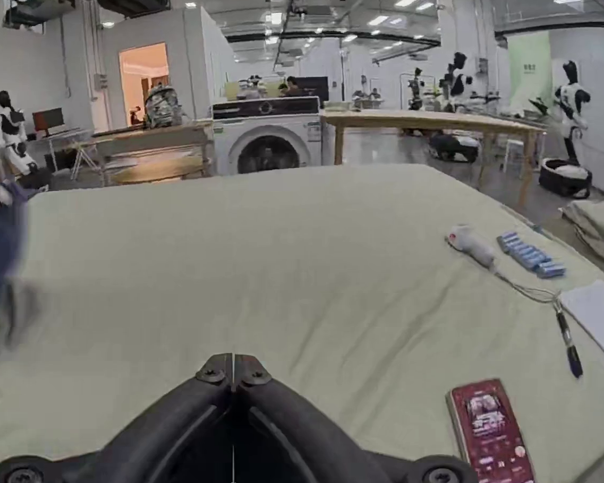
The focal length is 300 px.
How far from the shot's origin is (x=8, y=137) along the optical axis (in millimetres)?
2360

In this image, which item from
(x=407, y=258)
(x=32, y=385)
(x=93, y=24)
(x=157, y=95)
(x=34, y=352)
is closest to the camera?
(x=32, y=385)

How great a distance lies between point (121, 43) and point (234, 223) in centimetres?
693.1

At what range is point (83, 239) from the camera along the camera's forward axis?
604 mm

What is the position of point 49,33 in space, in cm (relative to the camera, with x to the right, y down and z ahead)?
(-500.3, -444.2, 368.7)

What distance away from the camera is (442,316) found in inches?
15.91

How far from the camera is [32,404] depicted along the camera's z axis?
21.9 cm

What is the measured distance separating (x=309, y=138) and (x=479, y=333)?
4.647 feet

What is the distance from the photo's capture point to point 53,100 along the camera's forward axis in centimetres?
416.1

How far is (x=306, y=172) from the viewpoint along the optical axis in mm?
1113

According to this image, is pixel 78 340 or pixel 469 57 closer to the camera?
pixel 78 340

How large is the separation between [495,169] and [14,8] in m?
8.503

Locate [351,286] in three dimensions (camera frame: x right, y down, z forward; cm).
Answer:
(8.0, 7.0, 47.5)

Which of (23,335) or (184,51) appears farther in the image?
(184,51)

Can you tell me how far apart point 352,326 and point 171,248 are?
39.7cm

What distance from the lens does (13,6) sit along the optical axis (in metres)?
2.452

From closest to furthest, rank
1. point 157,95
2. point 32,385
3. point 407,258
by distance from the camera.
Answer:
point 32,385, point 407,258, point 157,95

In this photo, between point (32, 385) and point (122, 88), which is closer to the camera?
point (32, 385)

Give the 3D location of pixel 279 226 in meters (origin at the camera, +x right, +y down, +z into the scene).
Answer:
(-0.050, -0.034, 0.682)

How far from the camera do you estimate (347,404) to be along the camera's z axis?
0.948 feet

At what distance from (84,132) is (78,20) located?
8.273 feet

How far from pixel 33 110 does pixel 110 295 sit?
6.156 meters

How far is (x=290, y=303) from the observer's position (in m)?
0.439
